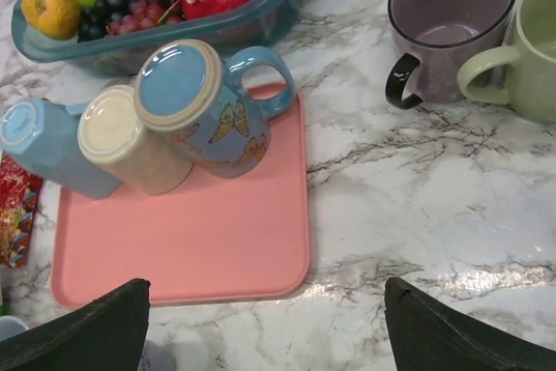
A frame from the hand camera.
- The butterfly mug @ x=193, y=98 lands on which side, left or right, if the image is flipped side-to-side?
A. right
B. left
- A. right
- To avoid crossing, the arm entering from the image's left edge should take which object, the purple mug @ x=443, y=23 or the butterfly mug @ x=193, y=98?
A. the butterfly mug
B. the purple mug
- A. the butterfly mug
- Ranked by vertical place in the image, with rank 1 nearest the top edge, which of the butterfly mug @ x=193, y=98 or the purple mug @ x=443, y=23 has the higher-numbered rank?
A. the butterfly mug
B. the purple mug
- A. the butterfly mug
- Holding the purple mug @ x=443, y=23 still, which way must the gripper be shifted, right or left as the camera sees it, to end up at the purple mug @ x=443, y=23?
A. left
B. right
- B. right
